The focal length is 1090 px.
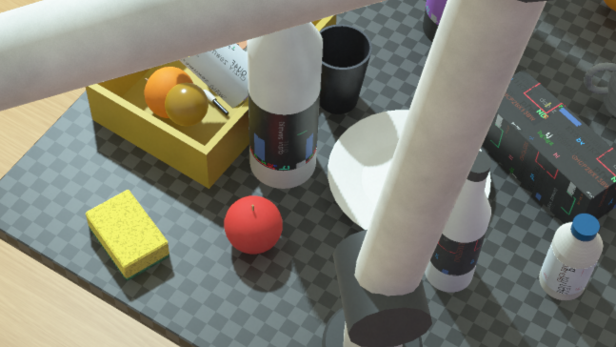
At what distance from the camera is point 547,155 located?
136.4cm

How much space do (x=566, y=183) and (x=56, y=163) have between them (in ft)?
2.161

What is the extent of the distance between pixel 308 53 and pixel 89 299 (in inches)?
37.98

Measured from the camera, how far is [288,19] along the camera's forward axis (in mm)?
750

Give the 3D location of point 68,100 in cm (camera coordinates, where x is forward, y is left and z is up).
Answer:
(230.0, 51.0, 15.5)

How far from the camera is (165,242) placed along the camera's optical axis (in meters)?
1.330

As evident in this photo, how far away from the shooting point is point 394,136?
146.8 cm

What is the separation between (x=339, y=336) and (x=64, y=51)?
0.615 m

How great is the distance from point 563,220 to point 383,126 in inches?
10.44

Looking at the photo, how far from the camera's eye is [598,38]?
5.222ft

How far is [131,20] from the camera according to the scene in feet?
2.436

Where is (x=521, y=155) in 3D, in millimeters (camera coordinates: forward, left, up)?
(1406, -274, 23)

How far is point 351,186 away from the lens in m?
1.416

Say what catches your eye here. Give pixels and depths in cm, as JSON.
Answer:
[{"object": "sponge", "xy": [128, 234], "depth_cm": 133.4}, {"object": "bottle", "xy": [463, 233], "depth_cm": 123.1}, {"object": "box", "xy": [556, 153], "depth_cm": 136.7}]

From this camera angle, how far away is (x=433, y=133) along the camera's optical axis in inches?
35.41
